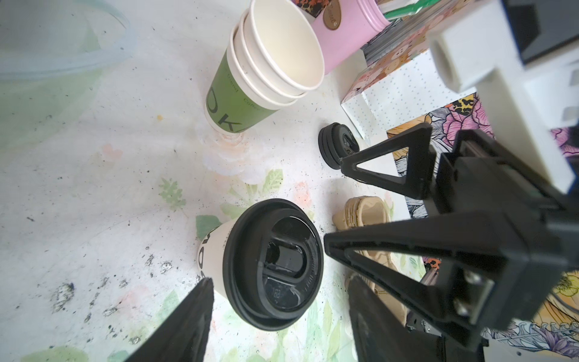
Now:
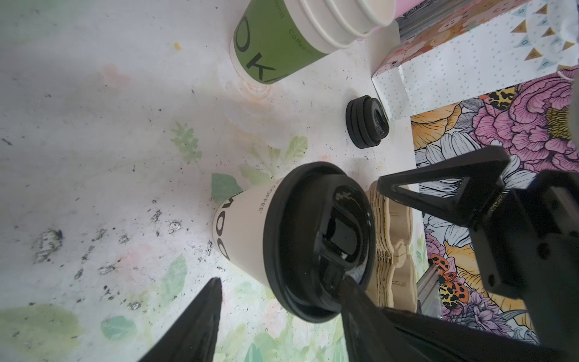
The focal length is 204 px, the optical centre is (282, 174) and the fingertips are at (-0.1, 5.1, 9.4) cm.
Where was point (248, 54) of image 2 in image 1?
[218, 114]
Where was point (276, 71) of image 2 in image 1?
[242, 125]
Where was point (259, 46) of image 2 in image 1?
[225, 109]
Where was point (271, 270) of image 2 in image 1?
[230, 296]
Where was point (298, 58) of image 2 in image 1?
[257, 115]
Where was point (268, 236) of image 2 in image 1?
[225, 270]
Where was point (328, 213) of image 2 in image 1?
[266, 245]
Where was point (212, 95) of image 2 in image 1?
[191, 151]
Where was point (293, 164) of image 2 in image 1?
[269, 195]
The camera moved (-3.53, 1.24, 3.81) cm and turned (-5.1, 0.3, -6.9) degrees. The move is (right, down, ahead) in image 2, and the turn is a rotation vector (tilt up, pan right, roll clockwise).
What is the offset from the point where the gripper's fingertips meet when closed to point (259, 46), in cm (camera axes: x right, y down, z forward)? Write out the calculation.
Match in image 1: (225, 109)
Lens distortion: small, but non-square pixels can throw off triangulation
Depth: about 18.4 cm
Right of the camera: about -2.0 cm
Down from the camera: about -10.8 cm
From the fingertips = (right, down, depth) - fingertips = (-2.0, -10.8, 18.4) - (-0.1, 5.1, 9.4) = (-1.9, -15.9, 9.0) cm
Would closing now pinch that exact spot? no
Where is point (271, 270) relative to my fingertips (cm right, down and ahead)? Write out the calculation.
Match in image 1: (230, 296)
Lens distortion: small
Without the rotation = (230, 296) rotated by (5.1, -0.3, 6.9) degrees = (219, 266)
Parallax in x = 219 - 271 = -52 px
Pixels from centre = 219 - 282 = -63 px
Depth = (focal length * move right - pixels from centre * move ahead) / parallax = (204 * (-3.53) - (-63) * 3.81) / (-52) = (-720.12 - (-240.03)) / (-52) = -480.09 / (-52) = 9.2 cm
Right of the camera: about -0.5 cm
Down from the camera: about 4.1 cm
From the fingertips = (right, down, depth) - fingertips = (-0.5, 4.1, 9.2) - (-0.1, 5.1, 9.4) = (-0.4, -1.0, -0.2) cm
Would closing now pinch that exact spot? yes
